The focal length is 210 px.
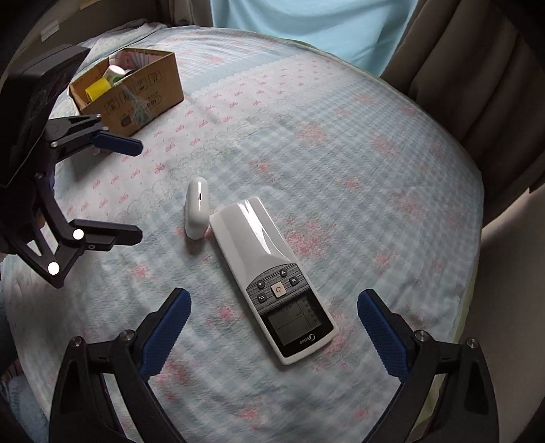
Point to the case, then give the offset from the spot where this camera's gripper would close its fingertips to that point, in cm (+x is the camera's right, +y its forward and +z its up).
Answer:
(197, 213), offset (-6.8, 4.8, 5.4)

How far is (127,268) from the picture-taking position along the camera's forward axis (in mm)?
181

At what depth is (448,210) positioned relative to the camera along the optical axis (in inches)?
9.67

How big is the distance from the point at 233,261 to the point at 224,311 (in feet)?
0.155

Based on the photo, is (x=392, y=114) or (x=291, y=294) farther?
(x=392, y=114)

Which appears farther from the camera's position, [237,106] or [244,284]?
[237,106]

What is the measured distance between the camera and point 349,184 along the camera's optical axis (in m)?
0.241

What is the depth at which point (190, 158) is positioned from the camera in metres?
0.242

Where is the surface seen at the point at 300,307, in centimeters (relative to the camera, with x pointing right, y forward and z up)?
(2.3, 16.7, -6.2)

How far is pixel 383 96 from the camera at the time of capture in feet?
1.170

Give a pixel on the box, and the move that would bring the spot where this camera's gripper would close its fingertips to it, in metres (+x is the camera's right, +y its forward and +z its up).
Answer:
(136, 92), offset (-0.206, 0.081, 0.249)

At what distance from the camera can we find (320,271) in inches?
7.69

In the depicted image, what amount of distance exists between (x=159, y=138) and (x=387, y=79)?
2.147 ft

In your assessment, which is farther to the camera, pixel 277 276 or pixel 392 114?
pixel 392 114

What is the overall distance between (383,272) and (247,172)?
0.189 meters

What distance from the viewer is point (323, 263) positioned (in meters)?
0.199

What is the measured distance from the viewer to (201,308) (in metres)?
0.176

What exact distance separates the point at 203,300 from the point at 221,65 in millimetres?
483

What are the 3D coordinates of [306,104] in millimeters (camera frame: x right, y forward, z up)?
(56, 304, 218)
